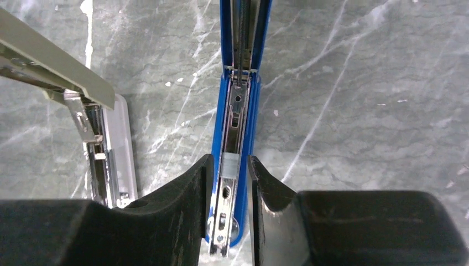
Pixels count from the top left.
Please estimate how far the blue stapler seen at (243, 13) lies ahead of the gripper tips along its pointing axis. Answer in centimeters.
2.9 cm
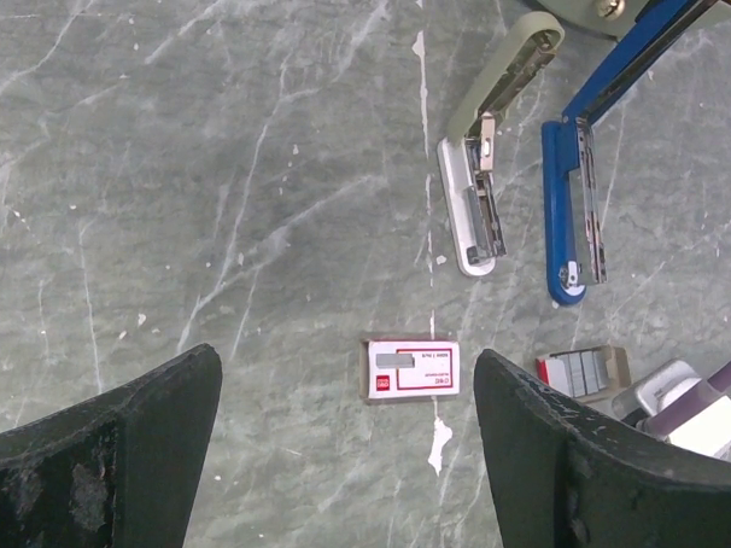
Please estimate how far the red-and-white box seen at (411, 367) lies ahead of the gripper tips along its pointing axis. Answer in centimeters.
10.0 cm
